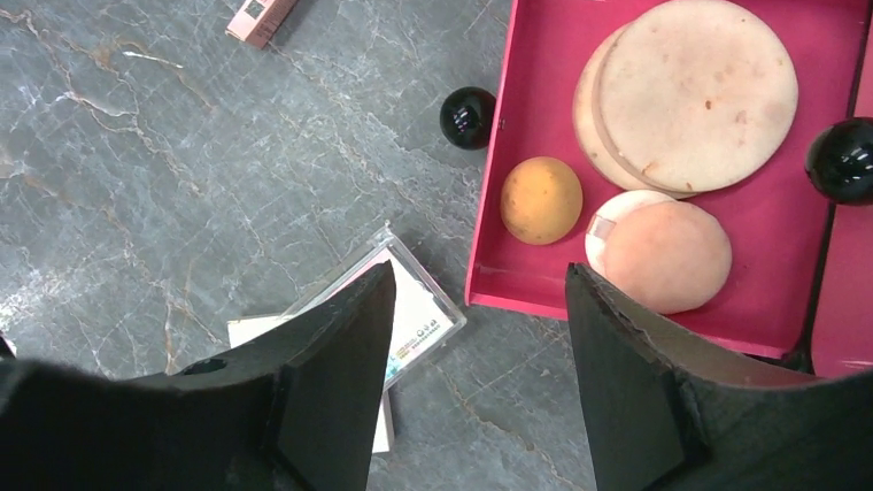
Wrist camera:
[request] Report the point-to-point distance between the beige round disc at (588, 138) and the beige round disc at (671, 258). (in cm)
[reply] 6.8 centimeters
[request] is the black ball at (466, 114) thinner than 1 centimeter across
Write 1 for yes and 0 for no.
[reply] 0
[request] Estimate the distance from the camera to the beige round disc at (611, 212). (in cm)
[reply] 24.0 centimeters
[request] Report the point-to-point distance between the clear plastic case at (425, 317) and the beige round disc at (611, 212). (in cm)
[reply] 10.4 centimeters
